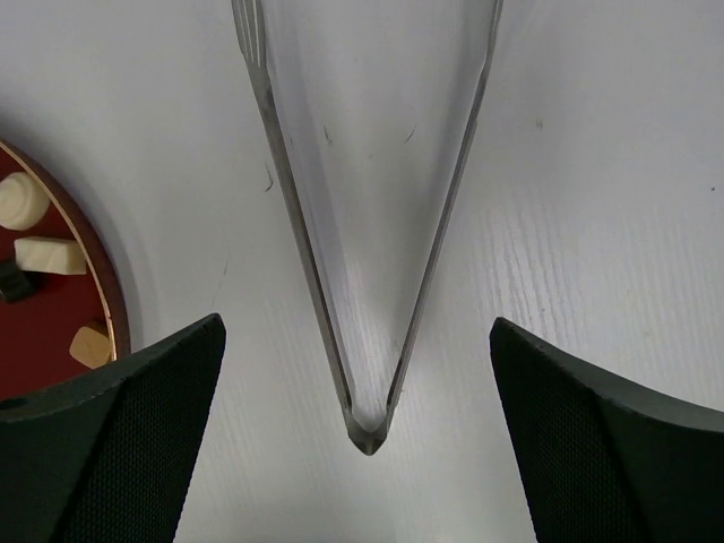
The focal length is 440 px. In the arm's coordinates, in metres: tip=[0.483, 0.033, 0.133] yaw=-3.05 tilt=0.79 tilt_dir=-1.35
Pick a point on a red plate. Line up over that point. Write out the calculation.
Red plate: at (39, 327)
Going straight down, the gripper lands at: (382, 286)
Error right in the picture ≈ -0.221 m
Error up in the picture ≈ -0.031 m
Picture right, in the arm's axes = (cos(yaw), sin(yaw)) = (cos(-3.05), sin(-3.05)) = (-0.996, -0.091)
Picture up, in the arm's axes = (-sin(yaw), cos(yaw)) = (0.091, -0.996)
Move = error right × picture right + error up × picture up = -0.221 × (-0.996, -0.091) + (-0.031) × (0.091, -0.996) = (0.217, 0.051) m
Goal = tip + move = (0.483, 0.033) + (0.217, 0.051) = (0.700, 0.084) m
Length of the move = √(0.217² + 0.051²) = 0.223 m
Lined up already (within 0.02 m)? 0.223 ≥ 0.02, so no
